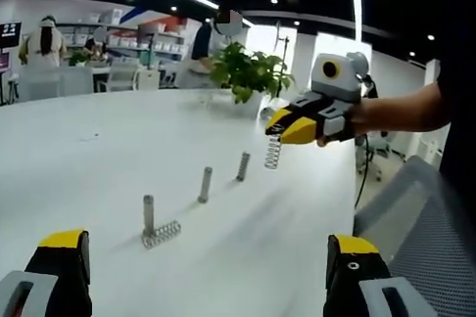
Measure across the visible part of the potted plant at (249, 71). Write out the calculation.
True span: about 32.8 cm
Edge pixels: (226, 47), (274, 97)
Span in pixels = sqrt((274 - 226)^2 + (97 - 47)^2) = 69 px
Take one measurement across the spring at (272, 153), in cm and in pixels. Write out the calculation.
True span: about 4.9 cm
Edge pixels: (270, 169), (278, 127)
Span in pixels = sqrt((278 - 270)^2 + (169 - 127)^2) = 43 px
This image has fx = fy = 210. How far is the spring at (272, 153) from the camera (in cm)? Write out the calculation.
Depth = focal length * true span / span in pixels = 210 * 4.9 / 43 = 23.9 cm
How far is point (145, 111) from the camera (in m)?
0.773
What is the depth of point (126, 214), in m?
0.252
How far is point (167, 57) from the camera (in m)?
4.914
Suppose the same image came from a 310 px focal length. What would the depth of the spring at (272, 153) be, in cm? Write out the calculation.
Depth = focal length * true span / span in pixels = 310 * 4.9 / 43 = 35.3 cm
